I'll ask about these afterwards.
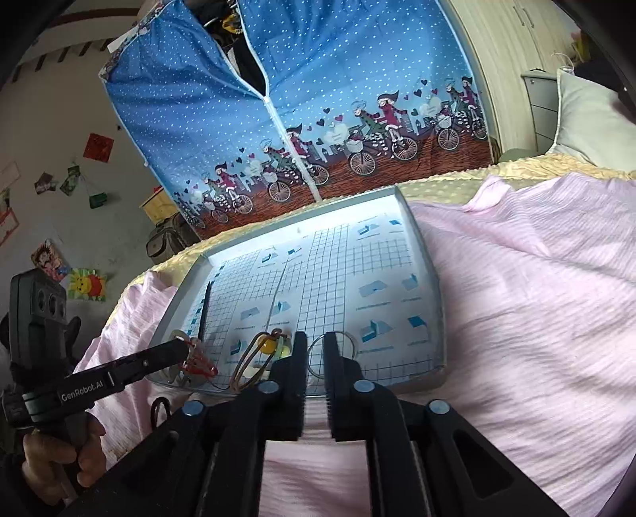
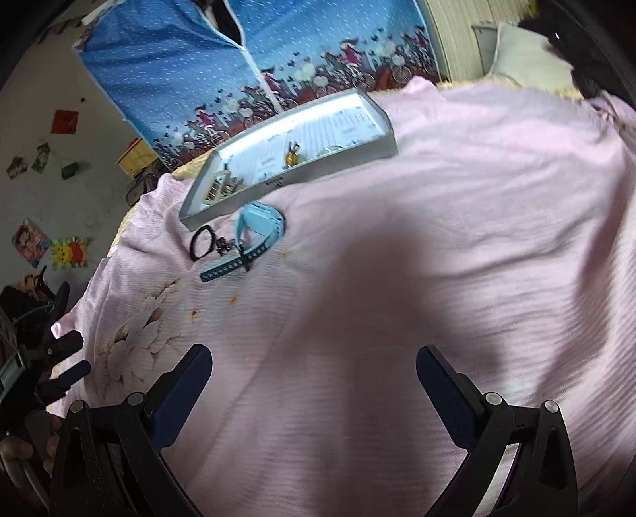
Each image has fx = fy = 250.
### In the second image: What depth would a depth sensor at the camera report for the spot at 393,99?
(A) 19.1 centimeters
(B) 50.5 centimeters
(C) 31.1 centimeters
C

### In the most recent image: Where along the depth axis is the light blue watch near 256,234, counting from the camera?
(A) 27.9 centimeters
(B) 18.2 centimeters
A

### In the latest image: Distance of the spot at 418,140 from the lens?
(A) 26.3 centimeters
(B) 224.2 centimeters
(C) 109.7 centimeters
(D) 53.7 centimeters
A

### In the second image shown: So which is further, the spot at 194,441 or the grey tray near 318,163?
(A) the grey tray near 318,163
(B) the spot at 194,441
A

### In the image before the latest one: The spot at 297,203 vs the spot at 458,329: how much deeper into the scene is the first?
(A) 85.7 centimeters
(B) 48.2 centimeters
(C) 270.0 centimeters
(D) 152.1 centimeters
A

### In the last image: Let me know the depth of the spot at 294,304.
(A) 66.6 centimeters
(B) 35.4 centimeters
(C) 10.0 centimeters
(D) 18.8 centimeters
D

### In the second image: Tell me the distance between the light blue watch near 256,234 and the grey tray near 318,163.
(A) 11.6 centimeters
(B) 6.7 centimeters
A

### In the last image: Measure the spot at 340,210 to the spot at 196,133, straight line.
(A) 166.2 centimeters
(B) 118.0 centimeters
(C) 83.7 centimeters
B

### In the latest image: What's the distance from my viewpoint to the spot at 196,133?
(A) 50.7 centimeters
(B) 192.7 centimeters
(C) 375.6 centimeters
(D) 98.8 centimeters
D

